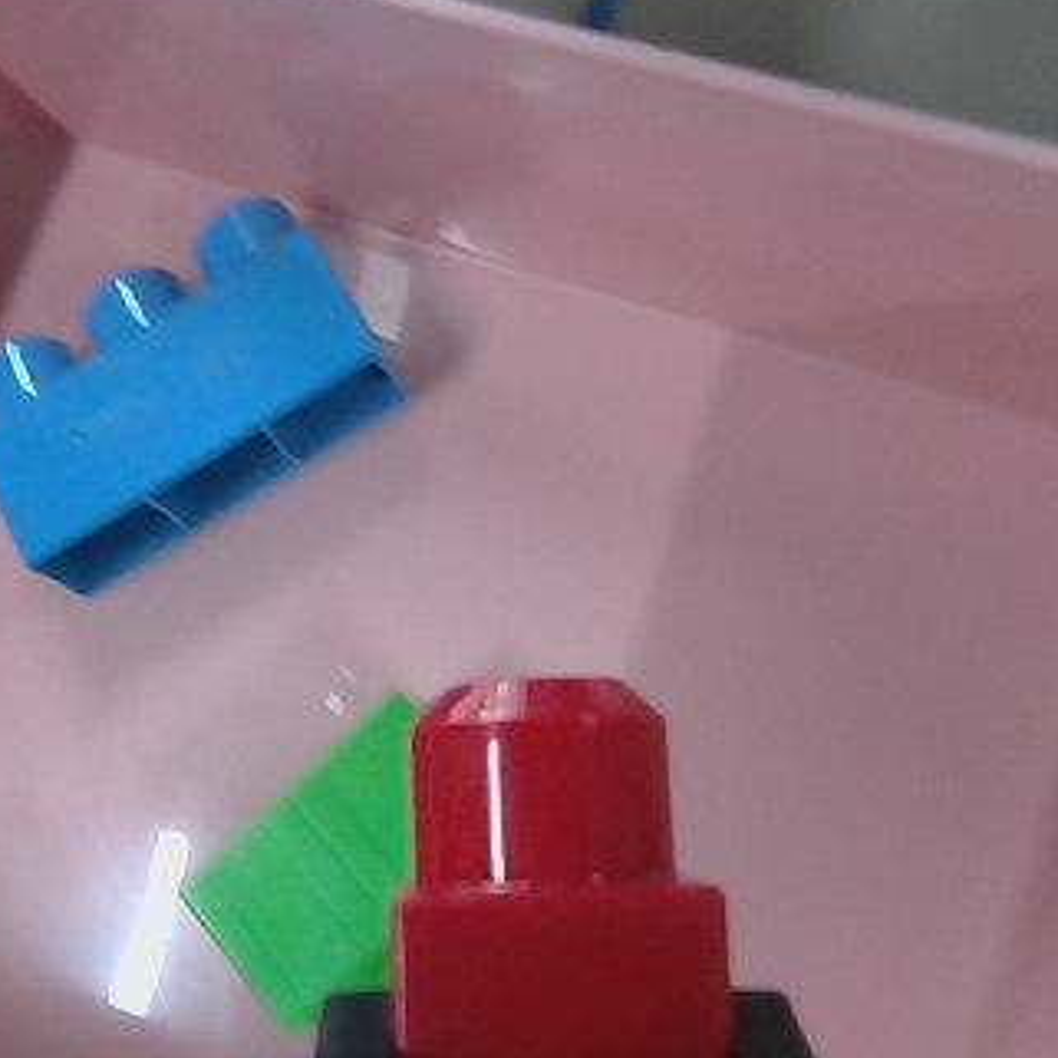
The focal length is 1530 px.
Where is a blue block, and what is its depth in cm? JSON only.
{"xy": [212, 387], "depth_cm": 34.9}
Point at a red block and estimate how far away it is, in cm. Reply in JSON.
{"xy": [561, 1010], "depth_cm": 14.0}
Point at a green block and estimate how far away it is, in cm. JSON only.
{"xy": [298, 894], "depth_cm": 31.7}
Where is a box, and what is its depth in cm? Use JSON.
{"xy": [855, 426], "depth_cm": 35.1}
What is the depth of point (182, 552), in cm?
38.0
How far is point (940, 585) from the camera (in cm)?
33.9
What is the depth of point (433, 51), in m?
0.29
